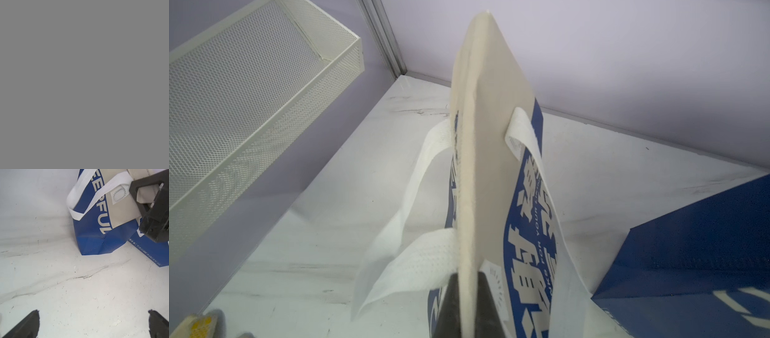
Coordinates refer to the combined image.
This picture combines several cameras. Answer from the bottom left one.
Is the bag at 93,233 still farther away than 8 centimeters along the line the tool tip is pointing? Write 1 for yes and 0 for no. 1
